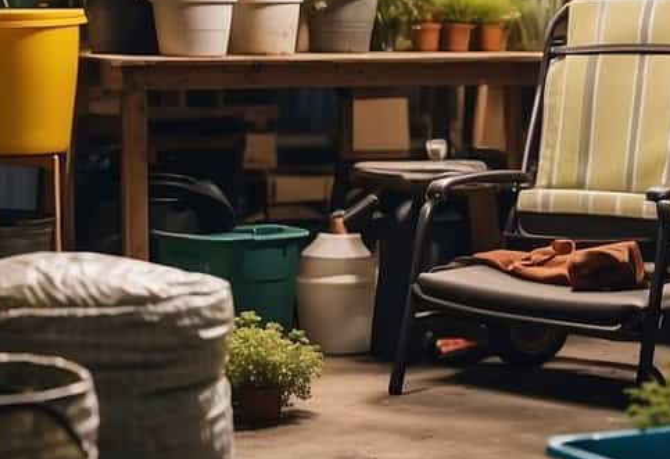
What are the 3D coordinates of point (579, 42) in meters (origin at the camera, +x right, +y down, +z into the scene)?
(0.77, -0.59, 5.70)

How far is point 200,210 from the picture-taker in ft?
21.2

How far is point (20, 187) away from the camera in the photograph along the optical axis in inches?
351

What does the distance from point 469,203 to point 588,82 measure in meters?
0.78

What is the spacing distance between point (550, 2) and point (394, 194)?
1.21 metres

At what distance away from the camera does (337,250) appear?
5870 mm

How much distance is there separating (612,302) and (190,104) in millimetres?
4215

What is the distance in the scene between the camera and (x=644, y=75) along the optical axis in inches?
216

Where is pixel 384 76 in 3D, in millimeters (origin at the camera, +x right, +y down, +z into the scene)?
(171, -522, 6238)

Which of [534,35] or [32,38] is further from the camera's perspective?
[534,35]

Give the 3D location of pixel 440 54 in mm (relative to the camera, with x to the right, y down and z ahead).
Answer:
(362, -600, 6249)

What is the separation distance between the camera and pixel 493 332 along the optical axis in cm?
560

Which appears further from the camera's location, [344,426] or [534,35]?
[534,35]

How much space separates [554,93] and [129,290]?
2149 mm

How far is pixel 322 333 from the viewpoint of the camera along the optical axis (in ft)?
19.4

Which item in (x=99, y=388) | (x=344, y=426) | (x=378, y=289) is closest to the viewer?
(x=99, y=388)

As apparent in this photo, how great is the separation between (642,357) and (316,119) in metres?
4.60

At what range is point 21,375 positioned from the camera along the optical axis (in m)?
3.67

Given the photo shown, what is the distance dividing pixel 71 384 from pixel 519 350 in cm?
235

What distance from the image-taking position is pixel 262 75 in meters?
6.04

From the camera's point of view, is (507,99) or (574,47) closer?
(574,47)

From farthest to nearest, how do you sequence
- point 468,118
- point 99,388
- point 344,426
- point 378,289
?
point 468,118 > point 378,289 > point 344,426 > point 99,388

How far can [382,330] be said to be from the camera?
5.82m
